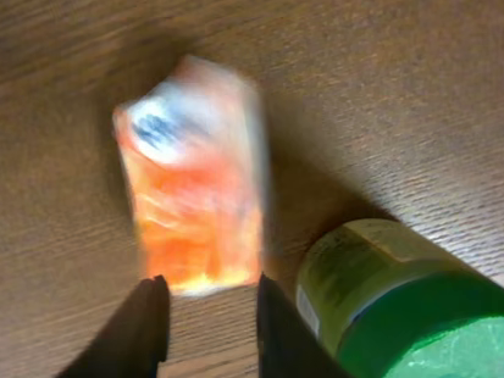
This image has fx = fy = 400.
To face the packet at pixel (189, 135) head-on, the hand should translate 0 cm left and 2 cm up.
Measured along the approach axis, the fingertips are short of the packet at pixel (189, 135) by 6 cm.
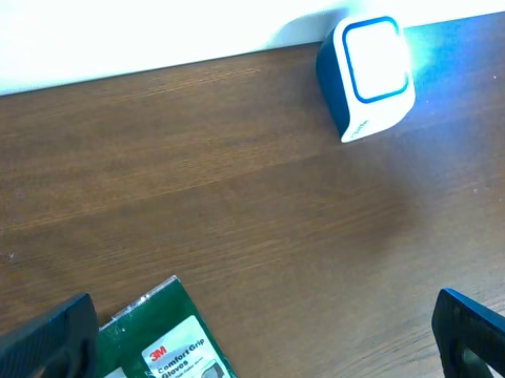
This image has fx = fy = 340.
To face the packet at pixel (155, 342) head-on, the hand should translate 11 cm left and 21 cm down.
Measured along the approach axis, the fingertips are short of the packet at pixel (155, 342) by 16 cm.
